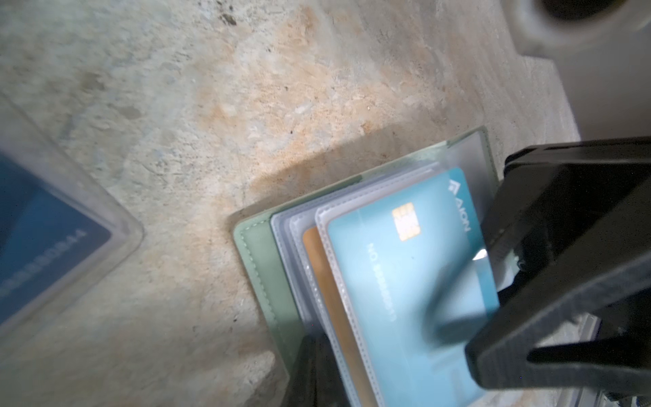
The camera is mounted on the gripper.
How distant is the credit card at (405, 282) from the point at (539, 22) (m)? 0.090 m
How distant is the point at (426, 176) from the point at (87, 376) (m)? 0.124 m
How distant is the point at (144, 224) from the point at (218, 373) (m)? 0.056 m
